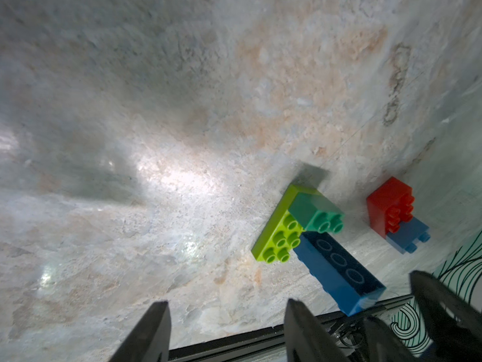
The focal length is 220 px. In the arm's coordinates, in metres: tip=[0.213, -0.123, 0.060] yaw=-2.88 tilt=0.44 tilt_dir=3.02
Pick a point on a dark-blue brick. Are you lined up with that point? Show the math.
Dark-blue brick: at (338, 275)
Going straight down, the gripper lands at: (190, 221)
Error right in the image ~ 0.091 m
Error up in the image ~ -0.044 m
Image right, in the arm's axes = (cos(yaw), sin(yaw)) = (cos(-2.88), sin(-2.88)) = (-0.966, -0.259)
Image up, in the arm's axes = (-sin(yaw), cos(yaw)) = (0.259, -0.966)
Move = error right * image right + error up * image up = 0.091 * (-0.966, -0.259) + (-0.044) * (0.259, -0.966) = (-0.099, 0.019) m
Target = tip + move = (0.213, -0.123) + (-0.099, 0.019) = (0.114, -0.104) m
Distance to move = sqrt((-0.099)**2 + 0.019**2) = 0.101 m
Lined up (within 0.02 m)? 0.101 >= 0.02, so no
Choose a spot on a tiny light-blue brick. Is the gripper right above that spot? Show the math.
Tiny light-blue brick: at (406, 238)
Going straight down, the gripper lands at: (190, 221)
Error right in the image ~ 0.202 m
Error up in the image ~ -0.070 m
Image right, in the arm's axes = (cos(yaw), sin(yaw)) = (cos(-2.88), sin(-2.88)) = (-0.966, -0.259)
Image up, in the arm's axes = (-sin(yaw), cos(yaw)) = (0.259, -0.966)
Move = error right * image right + error up * image up = 0.202 * (-0.966, -0.259) + (-0.070) * (0.259, -0.966) = (-0.213, 0.015) m
Target = tip + move = (0.213, -0.123) + (-0.213, 0.015) = (0.000, -0.108) m
Distance to move = sqrt((-0.213)**2 + 0.015**2) = 0.214 m
Lined up (within 0.02 m)? 0.214 >= 0.02, so no
